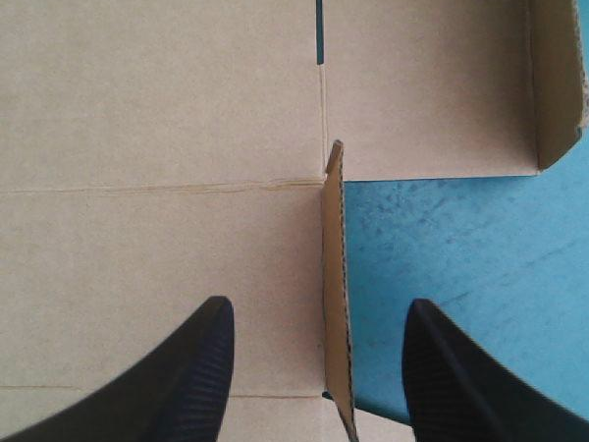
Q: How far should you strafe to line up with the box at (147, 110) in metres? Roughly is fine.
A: left: 0.09
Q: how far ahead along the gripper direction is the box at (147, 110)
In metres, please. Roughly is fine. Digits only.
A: 0.15
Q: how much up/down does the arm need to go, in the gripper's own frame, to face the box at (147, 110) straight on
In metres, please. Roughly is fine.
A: up: 0.03
